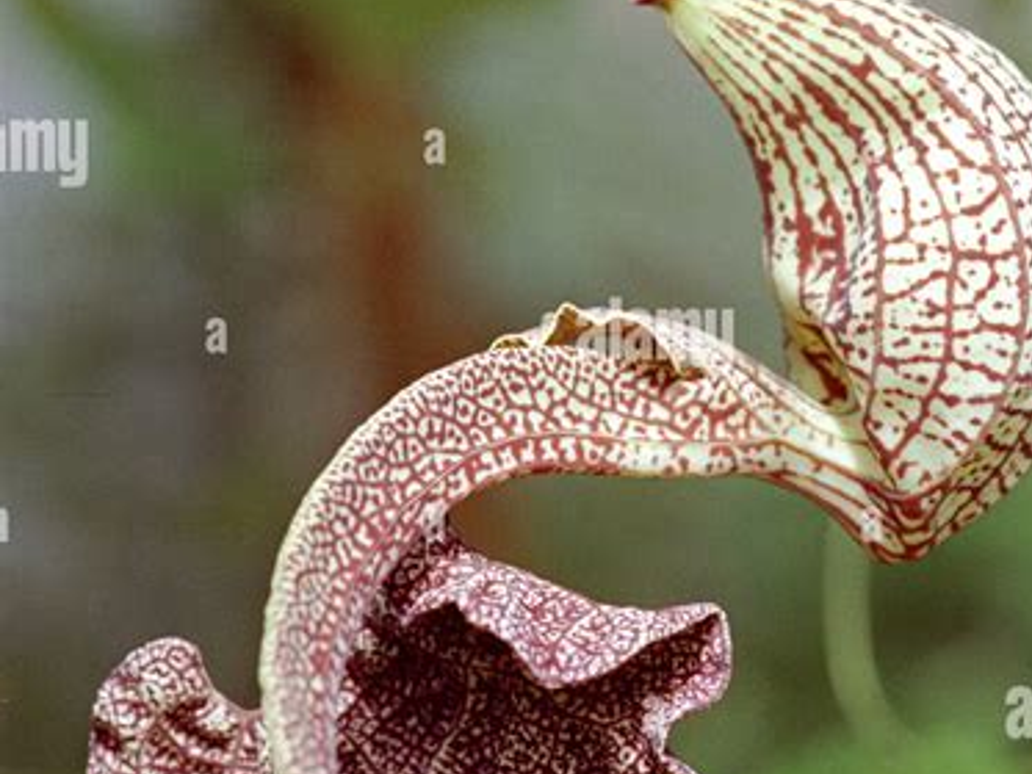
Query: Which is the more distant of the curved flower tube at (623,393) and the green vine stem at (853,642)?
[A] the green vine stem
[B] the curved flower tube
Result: A
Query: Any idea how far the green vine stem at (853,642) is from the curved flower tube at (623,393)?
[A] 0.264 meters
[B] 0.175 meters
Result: B
